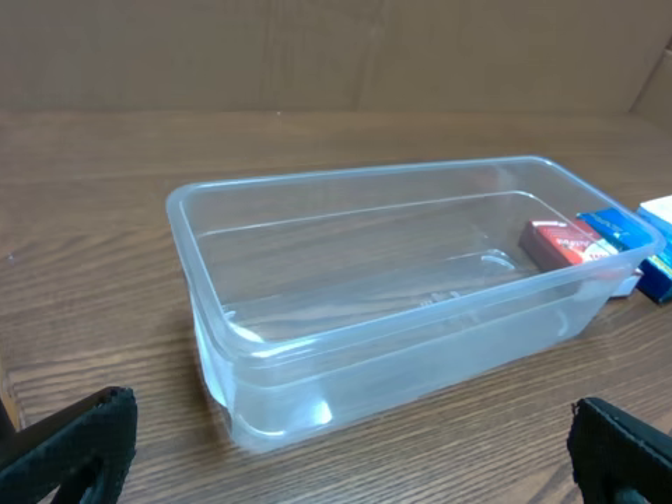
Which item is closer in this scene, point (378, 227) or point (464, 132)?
point (378, 227)

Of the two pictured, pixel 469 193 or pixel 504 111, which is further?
pixel 504 111

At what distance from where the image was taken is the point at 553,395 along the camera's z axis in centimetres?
31.2

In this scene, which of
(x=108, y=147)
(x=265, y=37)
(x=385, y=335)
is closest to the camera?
(x=385, y=335)

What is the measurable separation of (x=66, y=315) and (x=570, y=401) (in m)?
0.346

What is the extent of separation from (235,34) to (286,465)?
19.51 inches

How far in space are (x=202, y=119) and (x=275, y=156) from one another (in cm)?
11.7

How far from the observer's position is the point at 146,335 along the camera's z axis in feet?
0.980

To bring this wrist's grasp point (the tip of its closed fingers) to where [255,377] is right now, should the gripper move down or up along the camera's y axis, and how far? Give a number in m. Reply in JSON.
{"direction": "down", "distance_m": 0.021}

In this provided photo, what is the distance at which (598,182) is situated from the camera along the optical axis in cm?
61.9

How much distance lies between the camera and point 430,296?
1.217 ft

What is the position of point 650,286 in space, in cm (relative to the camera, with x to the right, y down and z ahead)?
(29.9, 3.3, 41.9)

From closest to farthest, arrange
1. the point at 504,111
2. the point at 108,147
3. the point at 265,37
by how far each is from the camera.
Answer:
the point at 108,147 < the point at 265,37 < the point at 504,111

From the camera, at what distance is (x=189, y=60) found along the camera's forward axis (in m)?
0.553

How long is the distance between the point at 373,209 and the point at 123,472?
0.271m

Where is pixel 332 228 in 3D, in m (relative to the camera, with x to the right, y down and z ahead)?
(-0.002, -0.017, 0.338)

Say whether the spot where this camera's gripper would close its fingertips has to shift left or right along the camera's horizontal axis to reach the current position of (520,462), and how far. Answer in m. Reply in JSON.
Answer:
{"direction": "right", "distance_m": 0.108}

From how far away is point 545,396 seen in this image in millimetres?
309

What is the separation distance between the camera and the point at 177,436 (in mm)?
249

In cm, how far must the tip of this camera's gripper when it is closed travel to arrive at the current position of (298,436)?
18.0

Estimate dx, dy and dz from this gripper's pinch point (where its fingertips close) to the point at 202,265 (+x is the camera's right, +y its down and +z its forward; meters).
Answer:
(-0.064, -0.028, 0.119)

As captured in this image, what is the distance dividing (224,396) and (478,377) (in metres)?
0.185

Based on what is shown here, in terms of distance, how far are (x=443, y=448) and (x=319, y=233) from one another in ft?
0.546

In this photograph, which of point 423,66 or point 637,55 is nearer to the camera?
point 423,66

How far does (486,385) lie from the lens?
30.9 cm

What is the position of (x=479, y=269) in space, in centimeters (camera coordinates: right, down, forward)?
(13.0, 1.6, 40.8)

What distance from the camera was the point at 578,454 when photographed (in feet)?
0.298
